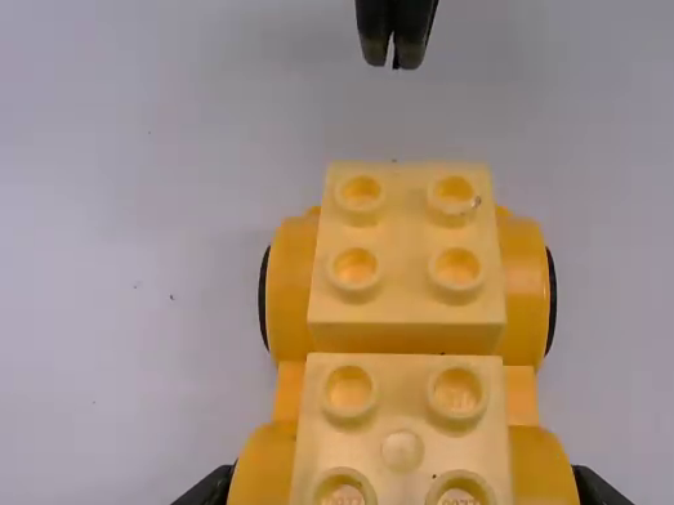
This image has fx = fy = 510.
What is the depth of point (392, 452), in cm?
7.3
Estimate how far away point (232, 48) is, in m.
0.181
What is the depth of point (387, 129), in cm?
15.9
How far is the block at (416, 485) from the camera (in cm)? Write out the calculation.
Physical size: about 3.1 cm
Edge pixels: (291, 485), (510, 485)
Size in pixels = 510 - 291 = 219 px
Distance from the camera = focal length * physical size / size in pixels = 510 * 3.1 / 219 = 7.2 cm
